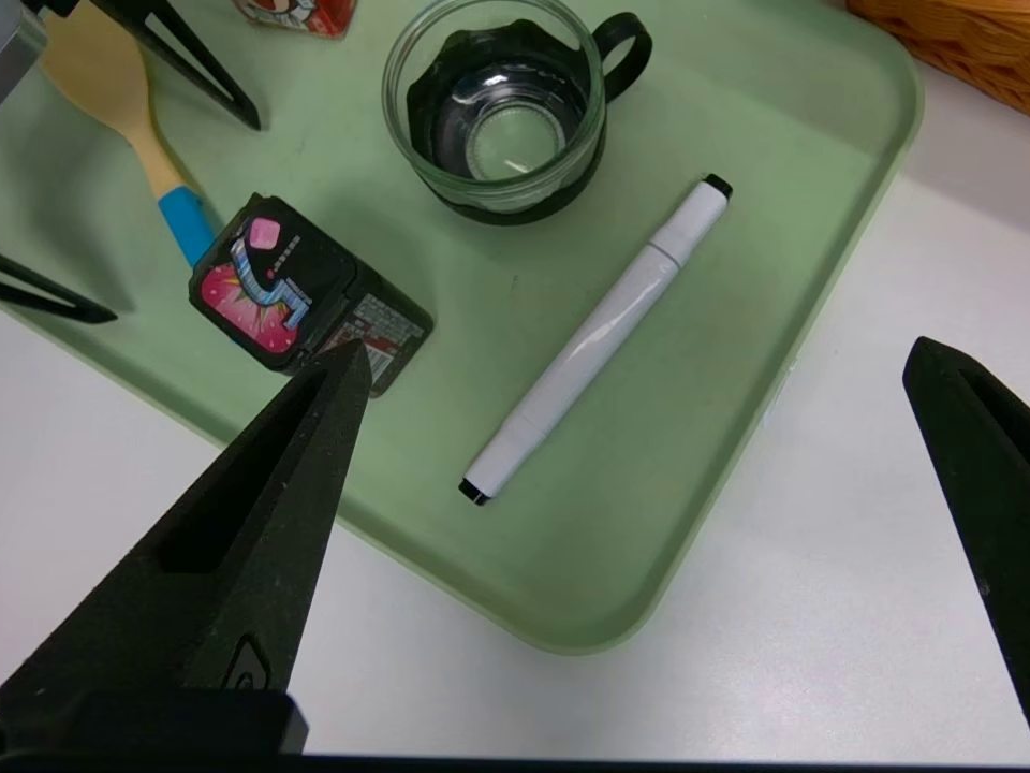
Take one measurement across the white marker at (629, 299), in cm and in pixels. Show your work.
Actual size ≈ 15.3 cm
Edge pixels: (470, 497), (725, 181)
Apparent size = √((725 − 470)² + (497 − 181)²) = 406 px
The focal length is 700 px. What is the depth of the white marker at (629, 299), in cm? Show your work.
Distance from the camera = focal length × actual size ÷ apparent size = 700 × 15.3 ÷ 406 = 26.4 cm
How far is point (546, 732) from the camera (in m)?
0.259
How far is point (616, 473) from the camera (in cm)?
26.7
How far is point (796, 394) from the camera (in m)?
0.268
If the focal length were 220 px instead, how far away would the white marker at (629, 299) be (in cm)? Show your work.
Distance from the camera = focal length × actual size ÷ apparent size = 220 × 15.3 ÷ 406 = 8.3 cm
